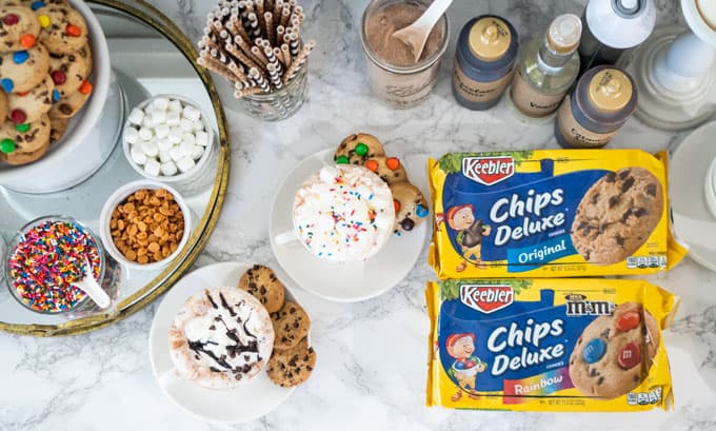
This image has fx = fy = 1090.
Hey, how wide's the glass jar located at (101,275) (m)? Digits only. 0.105
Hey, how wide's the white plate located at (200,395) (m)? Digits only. 0.174
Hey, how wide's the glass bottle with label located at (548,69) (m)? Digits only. 0.063
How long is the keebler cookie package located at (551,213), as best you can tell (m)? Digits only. 0.246
